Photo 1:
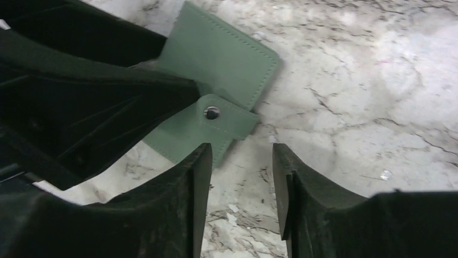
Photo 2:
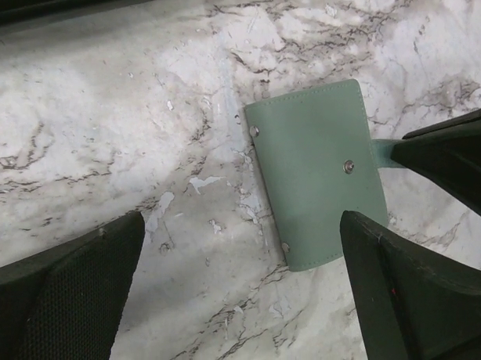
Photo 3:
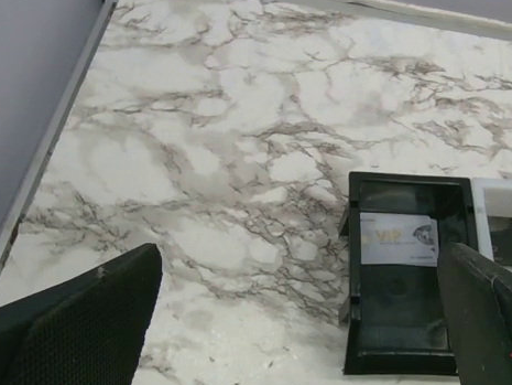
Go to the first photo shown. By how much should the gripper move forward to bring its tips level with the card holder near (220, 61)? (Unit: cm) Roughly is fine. 6
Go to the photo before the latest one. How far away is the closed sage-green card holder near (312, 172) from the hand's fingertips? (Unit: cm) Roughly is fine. 7
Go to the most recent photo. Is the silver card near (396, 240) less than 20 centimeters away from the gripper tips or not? no
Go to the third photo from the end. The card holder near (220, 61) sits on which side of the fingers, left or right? left
